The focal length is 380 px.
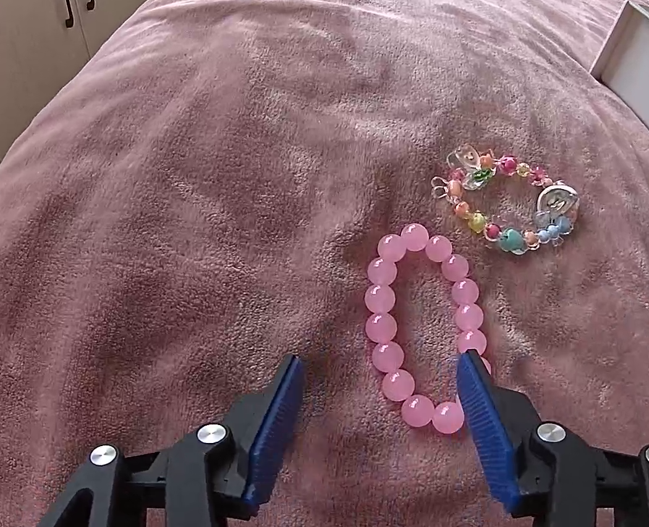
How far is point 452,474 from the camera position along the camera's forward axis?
0.116 m

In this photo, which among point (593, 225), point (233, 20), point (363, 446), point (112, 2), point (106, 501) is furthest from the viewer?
point (112, 2)

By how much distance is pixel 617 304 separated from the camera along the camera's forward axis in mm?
152

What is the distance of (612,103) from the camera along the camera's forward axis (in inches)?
9.44

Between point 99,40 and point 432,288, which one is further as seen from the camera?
point 99,40

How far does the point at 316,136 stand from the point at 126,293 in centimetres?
11.3

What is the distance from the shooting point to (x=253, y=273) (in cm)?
14.4

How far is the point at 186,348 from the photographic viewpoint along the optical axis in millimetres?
128

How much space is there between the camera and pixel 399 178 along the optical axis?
17.1 centimetres

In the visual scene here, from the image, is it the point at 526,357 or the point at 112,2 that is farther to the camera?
the point at 112,2

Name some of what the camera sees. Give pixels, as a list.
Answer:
- multicolour charm bracelet (508,201)
- pink bead bracelet (421,328)

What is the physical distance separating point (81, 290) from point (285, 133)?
11.7 centimetres

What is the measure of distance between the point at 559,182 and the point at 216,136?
0.188 m

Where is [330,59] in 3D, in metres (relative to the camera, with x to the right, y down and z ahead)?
(0.001, -0.124, 0.207)

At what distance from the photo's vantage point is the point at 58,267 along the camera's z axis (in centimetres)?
13.3

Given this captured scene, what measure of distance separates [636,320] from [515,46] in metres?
0.239

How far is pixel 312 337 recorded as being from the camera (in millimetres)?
136

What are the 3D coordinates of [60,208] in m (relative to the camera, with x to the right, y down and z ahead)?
(-0.125, -0.025, 0.146)
